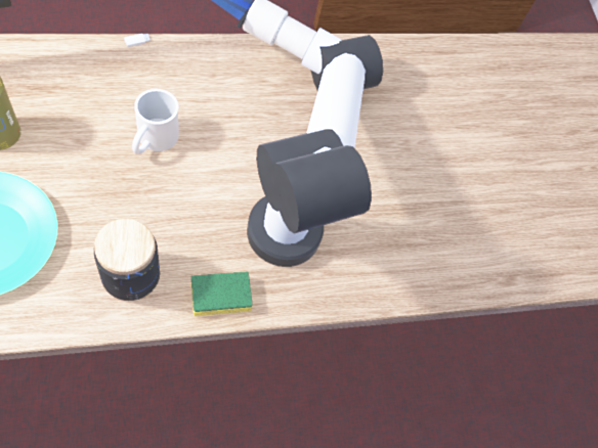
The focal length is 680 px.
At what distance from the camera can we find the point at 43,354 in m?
0.965

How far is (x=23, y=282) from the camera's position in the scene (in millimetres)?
964

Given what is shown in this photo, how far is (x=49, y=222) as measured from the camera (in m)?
1.014

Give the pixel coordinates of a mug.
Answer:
(156, 110)

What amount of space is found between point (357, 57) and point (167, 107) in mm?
326

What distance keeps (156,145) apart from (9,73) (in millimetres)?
281

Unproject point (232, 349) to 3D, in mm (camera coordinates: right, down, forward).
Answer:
(-174, 331, 1798)

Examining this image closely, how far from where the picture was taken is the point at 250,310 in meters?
1.011

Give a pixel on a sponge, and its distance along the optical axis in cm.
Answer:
[221,294], 99.5 cm

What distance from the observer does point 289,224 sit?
2.819ft

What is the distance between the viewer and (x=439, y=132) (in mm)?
1219

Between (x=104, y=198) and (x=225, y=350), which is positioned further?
(x=225, y=350)

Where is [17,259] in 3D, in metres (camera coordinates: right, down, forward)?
(-0.408, 0.051, 0.997)

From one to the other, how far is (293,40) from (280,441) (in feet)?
3.346

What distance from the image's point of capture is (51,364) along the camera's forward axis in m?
1.713

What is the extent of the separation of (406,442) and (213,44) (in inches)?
43.91

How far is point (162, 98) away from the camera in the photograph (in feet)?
3.585
